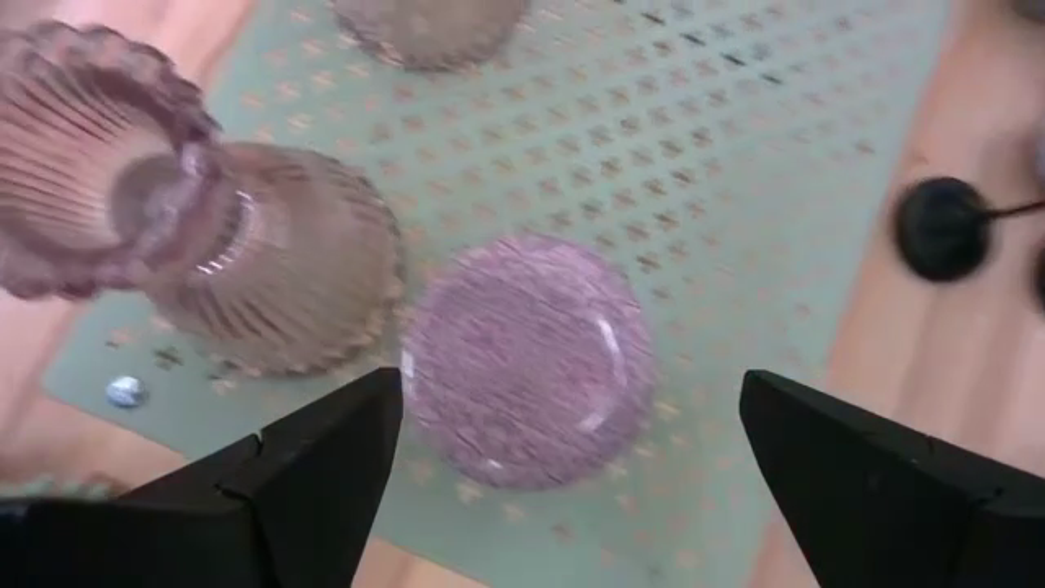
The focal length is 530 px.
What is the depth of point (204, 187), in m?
0.097
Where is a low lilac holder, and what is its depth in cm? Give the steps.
Position in the image: (526, 360)
Edges: (402, 362), (652, 362)
Size in pixels = 652 − 402 = 250 px
Actual size ≈ 6.0 cm
Depth = focal length × actual size ÷ size in pixels = 530 × 6.0 ÷ 250 = 12.7 cm
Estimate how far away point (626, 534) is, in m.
0.190
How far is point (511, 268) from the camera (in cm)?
12.7
